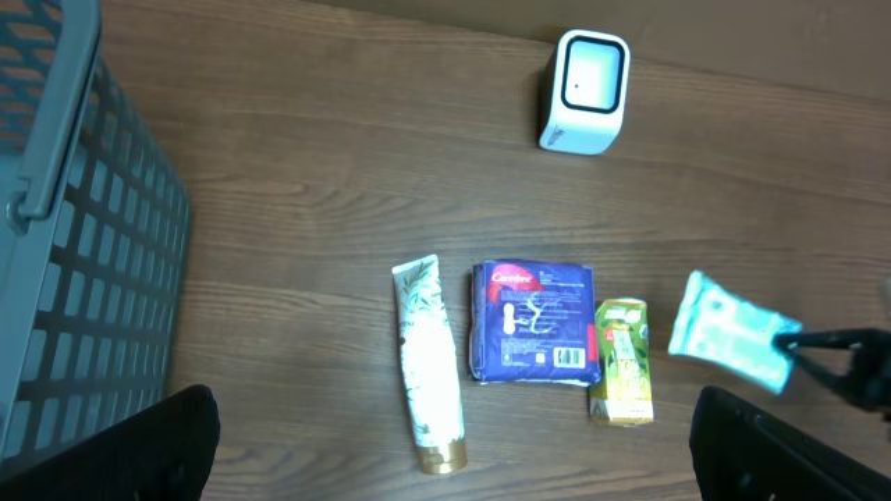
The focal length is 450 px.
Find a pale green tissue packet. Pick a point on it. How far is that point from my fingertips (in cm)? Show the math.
Where the fingertips would meet: at (444, 411), depth ≈ 9.5 cm
Pale green tissue packet: at (726, 331), depth ≈ 44.8 cm
Forward = object depth − fingertip depth = 44.8 − 9.5 = 35.3 cm
Right of the fingertips ≈ 27.8 cm
Down from the fingertips ≈ 4.6 cm
Straight-line distance = √(forward² + right² + down²) = √(35.3² + 27.8² + 4.6²) = 45.2 cm
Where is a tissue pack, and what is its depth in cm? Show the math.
Position in the image: (533, 331)
Edges: (472, 319), (593, 323)
Apparent size = √((593 − 472)² + (323 − 319)²) = 121 px
Actual size ≈ 12.6 cm
Distance = focal length × actual size ÷ apparent size = 450 × 12.6 ÷ 121 = 46.9 cm
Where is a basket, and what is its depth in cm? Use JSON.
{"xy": [93, 196], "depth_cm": 28.0}
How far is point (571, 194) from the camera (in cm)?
57.0
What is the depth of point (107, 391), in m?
0.32
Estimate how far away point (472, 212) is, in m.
0.54
